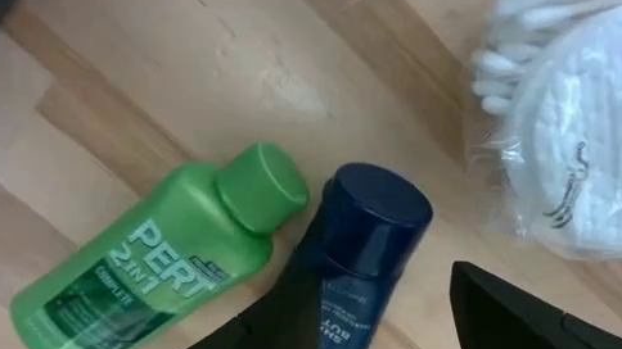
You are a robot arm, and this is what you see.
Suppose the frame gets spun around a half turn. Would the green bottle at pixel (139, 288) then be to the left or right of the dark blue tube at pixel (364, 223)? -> right
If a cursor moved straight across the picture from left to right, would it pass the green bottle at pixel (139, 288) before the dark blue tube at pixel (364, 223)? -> yes
